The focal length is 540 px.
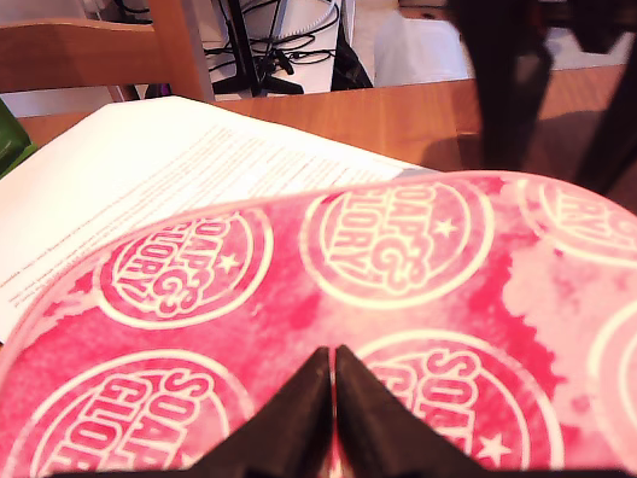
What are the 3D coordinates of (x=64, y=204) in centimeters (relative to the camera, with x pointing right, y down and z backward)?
(-16.0, -2.2, -34.4)

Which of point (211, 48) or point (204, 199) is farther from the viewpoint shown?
point (211, 48)

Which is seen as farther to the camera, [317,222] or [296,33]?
[296,33]

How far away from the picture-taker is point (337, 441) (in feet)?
0.388

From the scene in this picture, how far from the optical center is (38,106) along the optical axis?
0.498 m

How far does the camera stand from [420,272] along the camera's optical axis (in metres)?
0.142

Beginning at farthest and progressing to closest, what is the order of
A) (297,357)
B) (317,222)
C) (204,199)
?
(204,199), (317,222), (297,357)

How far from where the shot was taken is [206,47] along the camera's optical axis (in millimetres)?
1135

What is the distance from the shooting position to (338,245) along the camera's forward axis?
0.508 feet

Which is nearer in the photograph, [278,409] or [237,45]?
[278,409]

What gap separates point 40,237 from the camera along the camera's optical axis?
325 millimetres

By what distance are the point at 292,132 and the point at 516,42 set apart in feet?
0.627

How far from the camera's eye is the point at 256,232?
6.51 inches

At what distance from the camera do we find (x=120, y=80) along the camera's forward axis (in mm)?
496

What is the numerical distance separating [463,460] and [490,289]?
2.36 inches

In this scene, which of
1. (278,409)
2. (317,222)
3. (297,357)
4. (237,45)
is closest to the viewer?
(278,409)

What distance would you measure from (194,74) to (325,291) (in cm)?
38.9

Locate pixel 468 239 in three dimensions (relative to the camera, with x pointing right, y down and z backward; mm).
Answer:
(40, 0, -146)

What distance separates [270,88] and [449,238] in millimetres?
958

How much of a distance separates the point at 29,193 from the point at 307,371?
30.9 centimetres

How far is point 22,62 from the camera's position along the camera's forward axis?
0.495 m

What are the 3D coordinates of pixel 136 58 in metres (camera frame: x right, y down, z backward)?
(-0.159, -0.158, -0.482)

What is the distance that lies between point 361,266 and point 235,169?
0.216 m
